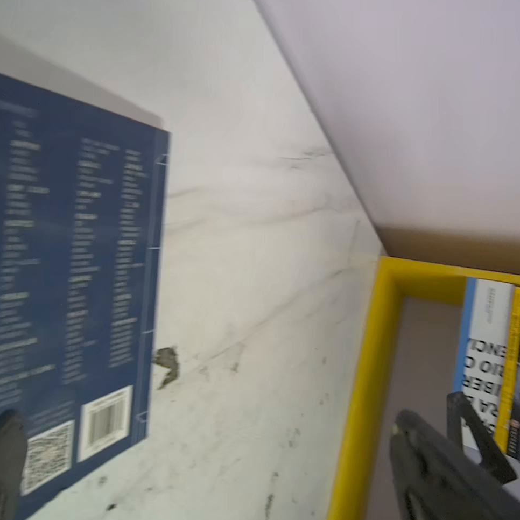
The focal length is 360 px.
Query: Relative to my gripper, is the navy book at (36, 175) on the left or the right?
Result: Confirmed: left.
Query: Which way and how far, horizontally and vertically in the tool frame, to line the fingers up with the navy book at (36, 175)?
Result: Go 0.077 meters left and 0.033 meters up.
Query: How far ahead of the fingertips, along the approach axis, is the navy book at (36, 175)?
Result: Approximately 0.096 meters.
